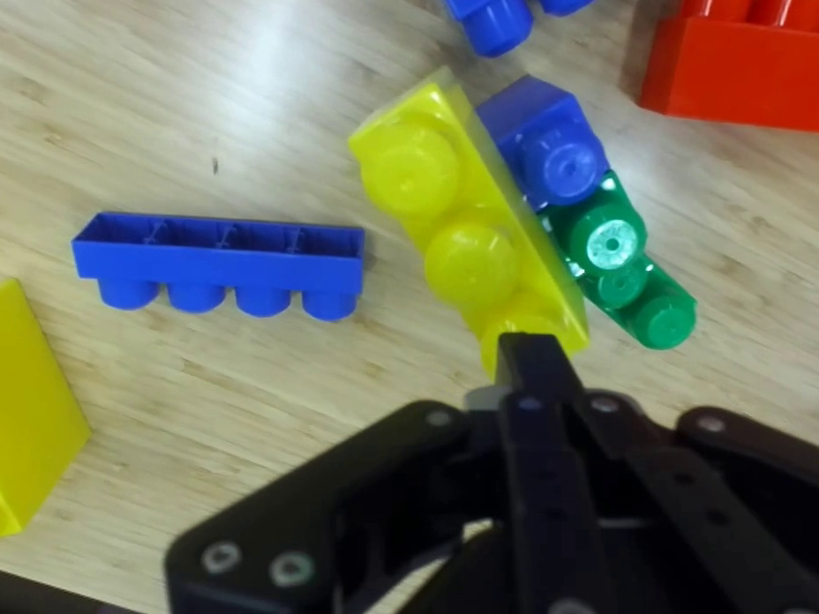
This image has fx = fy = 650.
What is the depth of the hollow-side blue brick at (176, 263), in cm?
29.1
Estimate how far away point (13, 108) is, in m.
0.30
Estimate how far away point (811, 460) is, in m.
0.11
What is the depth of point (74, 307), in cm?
33.7
